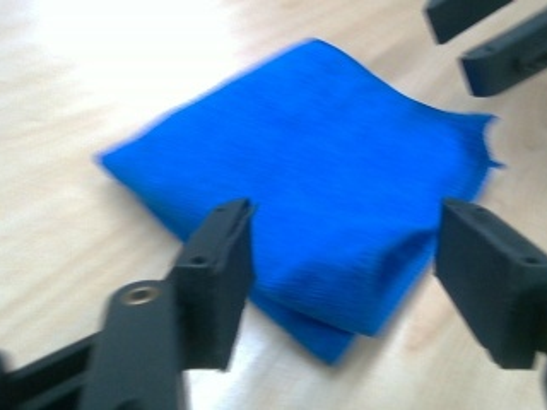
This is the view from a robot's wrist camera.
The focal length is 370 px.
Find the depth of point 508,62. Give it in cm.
16 cm.
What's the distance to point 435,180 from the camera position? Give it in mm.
188 mm.
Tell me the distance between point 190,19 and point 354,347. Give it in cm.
28 cm.
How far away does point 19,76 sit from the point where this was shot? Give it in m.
0.25 m.
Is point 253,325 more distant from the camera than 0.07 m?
Yes.
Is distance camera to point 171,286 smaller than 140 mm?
Yes.
